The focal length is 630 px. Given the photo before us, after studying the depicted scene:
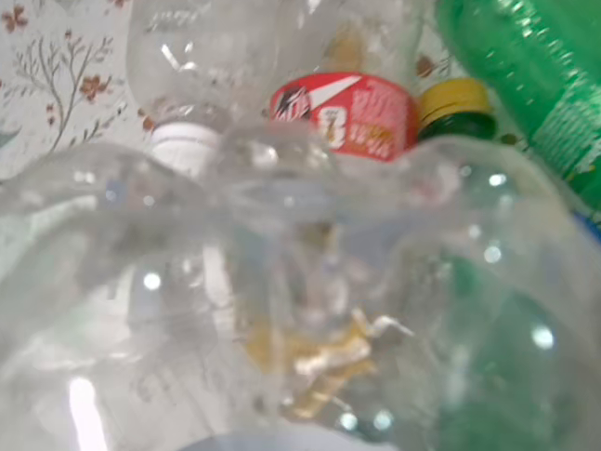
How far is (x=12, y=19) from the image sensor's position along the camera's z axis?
0.322m

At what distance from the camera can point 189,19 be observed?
25.0 centimetres

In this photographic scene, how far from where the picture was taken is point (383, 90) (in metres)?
0.235

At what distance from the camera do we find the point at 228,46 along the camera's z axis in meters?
0.255

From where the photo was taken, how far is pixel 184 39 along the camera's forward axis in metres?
0.250

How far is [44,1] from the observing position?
1.065ft

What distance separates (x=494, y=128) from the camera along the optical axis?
0.843 ft

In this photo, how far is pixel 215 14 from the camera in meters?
0.253
